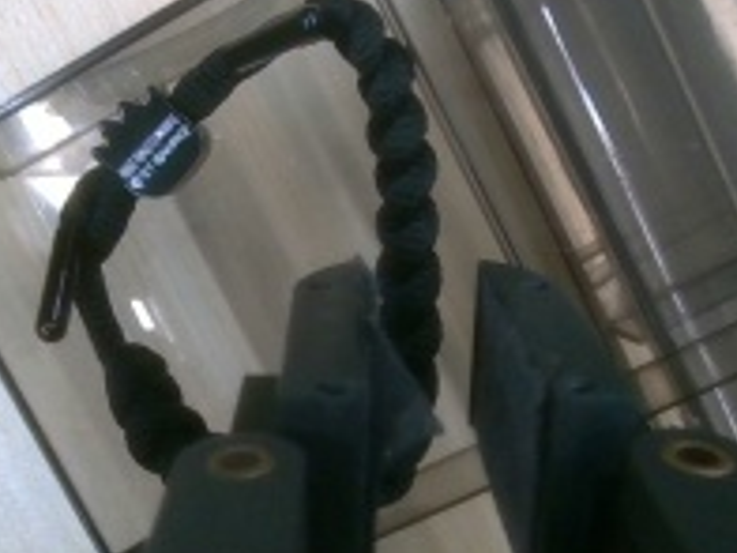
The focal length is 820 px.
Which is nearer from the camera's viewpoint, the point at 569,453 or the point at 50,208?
the point at 569,453

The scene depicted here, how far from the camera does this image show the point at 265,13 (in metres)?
0.152

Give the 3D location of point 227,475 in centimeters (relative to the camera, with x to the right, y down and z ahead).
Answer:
(-1.2, 1.6, 6.7)

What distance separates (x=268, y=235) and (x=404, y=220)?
0.220ft

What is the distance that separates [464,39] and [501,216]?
34 millimetres

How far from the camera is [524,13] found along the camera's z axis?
0.504 feet

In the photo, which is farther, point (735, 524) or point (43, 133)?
point (43, 133)

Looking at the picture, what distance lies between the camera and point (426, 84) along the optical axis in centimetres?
15.4

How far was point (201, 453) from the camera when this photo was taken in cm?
7.0

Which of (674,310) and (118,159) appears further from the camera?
(674,310)

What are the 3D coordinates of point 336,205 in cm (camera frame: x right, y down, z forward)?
(-0.6, -1.4, 15.6)

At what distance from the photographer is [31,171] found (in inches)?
6.12

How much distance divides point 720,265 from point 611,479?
0.102m

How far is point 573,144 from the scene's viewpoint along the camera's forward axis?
157mm

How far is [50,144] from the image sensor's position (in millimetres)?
155

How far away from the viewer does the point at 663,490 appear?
0.066 metres

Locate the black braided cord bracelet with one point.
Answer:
(396, 201)

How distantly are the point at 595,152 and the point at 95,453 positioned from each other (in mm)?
114
